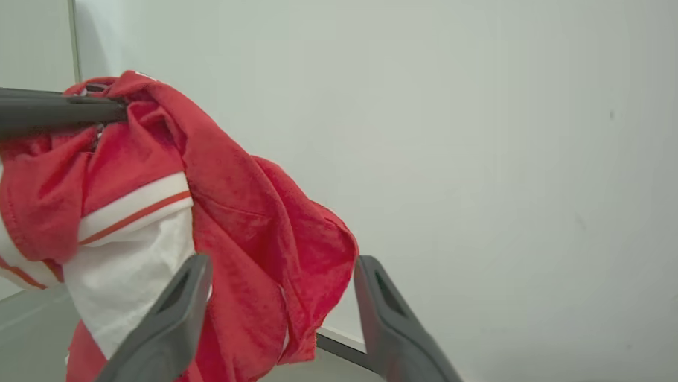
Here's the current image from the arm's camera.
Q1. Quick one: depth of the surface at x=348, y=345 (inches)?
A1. 31.8 in, roughly.

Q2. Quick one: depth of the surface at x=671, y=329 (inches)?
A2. 22.6 in, roughly.

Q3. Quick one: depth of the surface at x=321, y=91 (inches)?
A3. 28.3 in, roughly.

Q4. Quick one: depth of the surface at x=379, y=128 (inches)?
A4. 27.2 in, roughly.

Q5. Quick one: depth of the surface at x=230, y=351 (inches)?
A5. 6.6 in, roughly.

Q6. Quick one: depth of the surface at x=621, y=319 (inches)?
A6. 23.6 in, roughly.

